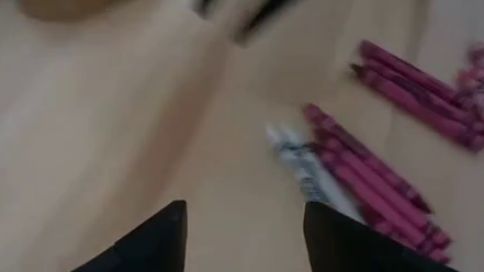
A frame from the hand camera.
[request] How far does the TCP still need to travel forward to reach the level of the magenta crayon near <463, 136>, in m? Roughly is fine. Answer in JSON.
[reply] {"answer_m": 0.10}
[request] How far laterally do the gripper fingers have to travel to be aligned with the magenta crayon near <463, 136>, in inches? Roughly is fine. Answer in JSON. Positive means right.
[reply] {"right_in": 5}
